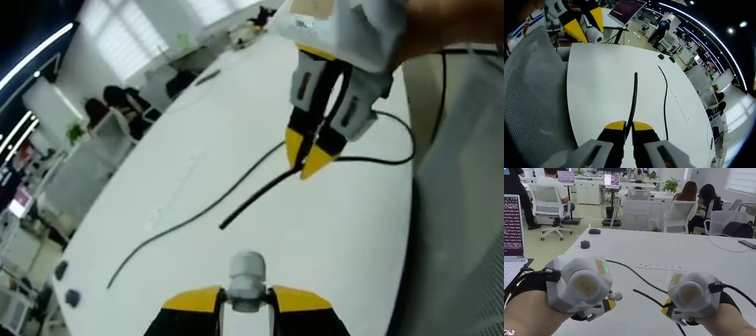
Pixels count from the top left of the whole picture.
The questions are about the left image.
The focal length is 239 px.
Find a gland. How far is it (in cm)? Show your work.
Pixel: (245, 278)
Edges: (228, 282), (265, 282)
Size in pixels = 265 - 228 = 37 px
Physical size: about 1.8 cm
Distance = focal length * physical size / size in pixels = 239 * 1.8 / 37 = 11.6 cm
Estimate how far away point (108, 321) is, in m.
0.441
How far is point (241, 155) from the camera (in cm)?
60.3
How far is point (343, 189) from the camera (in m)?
0.388
